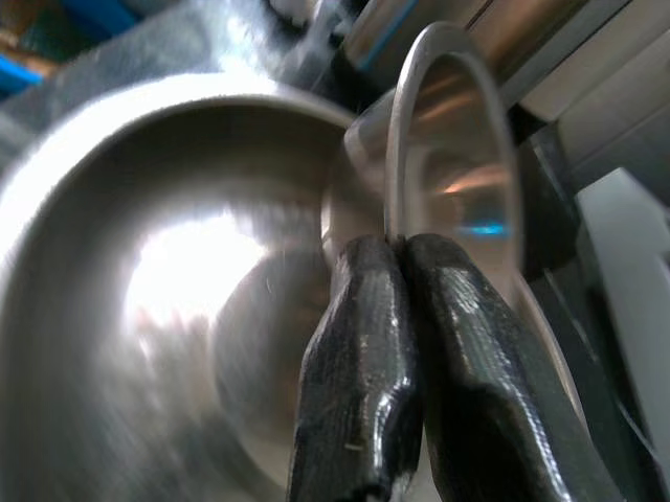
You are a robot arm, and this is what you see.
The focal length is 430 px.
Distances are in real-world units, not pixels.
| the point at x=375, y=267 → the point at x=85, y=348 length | 9 cm |
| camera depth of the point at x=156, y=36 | 20 cm |
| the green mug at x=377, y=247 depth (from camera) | no green mug in view |
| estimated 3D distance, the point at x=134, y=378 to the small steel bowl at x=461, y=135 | 15 cm |
